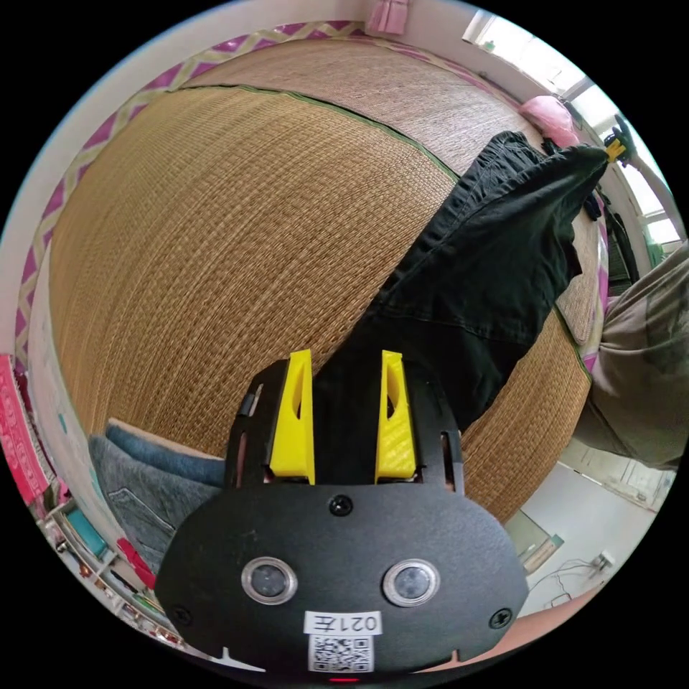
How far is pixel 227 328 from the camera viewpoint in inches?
9.78

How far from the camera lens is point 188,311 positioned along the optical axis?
9.69 inches

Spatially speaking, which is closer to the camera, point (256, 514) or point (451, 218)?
point (256, 514)

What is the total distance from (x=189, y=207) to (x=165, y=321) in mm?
205

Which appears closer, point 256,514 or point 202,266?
point 256,514

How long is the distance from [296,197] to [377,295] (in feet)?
0.619

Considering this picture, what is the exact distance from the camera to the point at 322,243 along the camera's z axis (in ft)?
0.797

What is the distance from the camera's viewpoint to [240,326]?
0.816 ft

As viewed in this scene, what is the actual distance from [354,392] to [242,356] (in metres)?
0.155

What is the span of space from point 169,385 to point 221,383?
112mm

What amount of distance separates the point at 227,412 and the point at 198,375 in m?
0.071

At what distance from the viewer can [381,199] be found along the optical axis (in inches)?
9.34

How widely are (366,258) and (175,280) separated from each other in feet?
0.978

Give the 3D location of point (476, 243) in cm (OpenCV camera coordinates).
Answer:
(18.5, -15.1, 22.6)

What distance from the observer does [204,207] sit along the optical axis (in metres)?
0.236

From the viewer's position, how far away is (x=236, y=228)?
240 millimetres

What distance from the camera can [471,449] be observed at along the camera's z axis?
265mm

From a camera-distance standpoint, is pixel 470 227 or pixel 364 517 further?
pixel 470 227

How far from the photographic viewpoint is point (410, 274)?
0.240 meters

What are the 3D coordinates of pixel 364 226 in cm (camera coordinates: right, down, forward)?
(2.5, -16.7, 24.1)

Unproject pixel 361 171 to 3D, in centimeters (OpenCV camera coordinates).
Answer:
(2.4, -27.0, 23.4)
